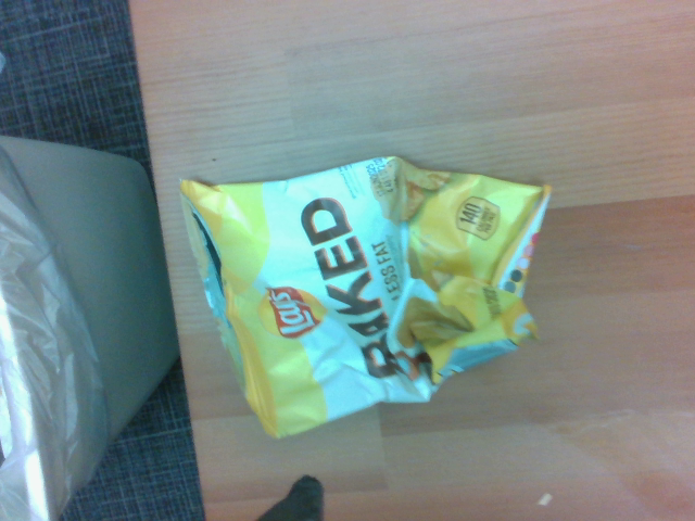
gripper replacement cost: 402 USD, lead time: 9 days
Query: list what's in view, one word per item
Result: packet, table, bin, liner, carpet
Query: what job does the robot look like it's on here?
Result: probably clearing trash off a table
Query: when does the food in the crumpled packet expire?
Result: can't tell from the photo
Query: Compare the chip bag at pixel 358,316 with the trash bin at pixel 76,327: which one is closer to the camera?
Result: It looks like the chip bag is nearer.
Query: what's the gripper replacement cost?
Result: 402 USD
